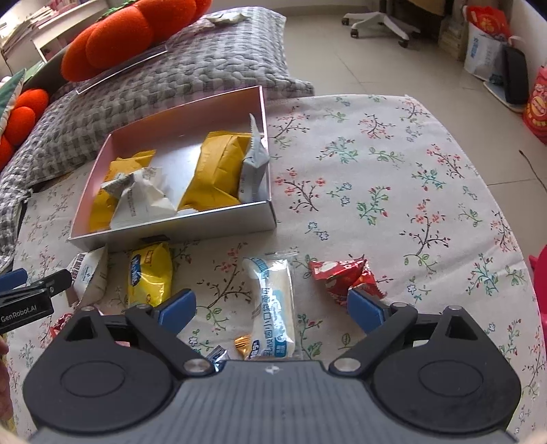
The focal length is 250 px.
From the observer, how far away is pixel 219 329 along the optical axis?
0.208 meters

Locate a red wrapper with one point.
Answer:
(342,277)

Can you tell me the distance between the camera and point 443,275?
7.82 inches

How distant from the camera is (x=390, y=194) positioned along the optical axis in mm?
249

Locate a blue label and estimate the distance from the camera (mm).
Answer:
[135, 269], 220 mm

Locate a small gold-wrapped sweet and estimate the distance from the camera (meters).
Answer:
(243, 343), 0.197 meters

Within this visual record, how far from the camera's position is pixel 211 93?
321mm

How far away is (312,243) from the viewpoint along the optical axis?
0.772ft

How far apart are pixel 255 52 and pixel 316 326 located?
0.409 metres

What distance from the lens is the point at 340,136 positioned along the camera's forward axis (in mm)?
298

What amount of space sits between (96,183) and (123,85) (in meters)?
0.203

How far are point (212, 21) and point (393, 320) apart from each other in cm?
64.4

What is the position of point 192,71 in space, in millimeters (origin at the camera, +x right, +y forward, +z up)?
(-121, 321, 247)

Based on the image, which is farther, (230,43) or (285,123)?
(230,43)

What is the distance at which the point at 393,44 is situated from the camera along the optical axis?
1.099m

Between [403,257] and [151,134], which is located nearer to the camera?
[403,257]

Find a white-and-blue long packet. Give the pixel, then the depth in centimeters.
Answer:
(275, 307), 18.3 centimeters

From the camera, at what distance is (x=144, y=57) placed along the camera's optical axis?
14.27 inches

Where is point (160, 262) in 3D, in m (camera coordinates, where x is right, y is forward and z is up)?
(-0.106, 0.226, -0.029)

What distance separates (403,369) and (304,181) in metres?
0.238
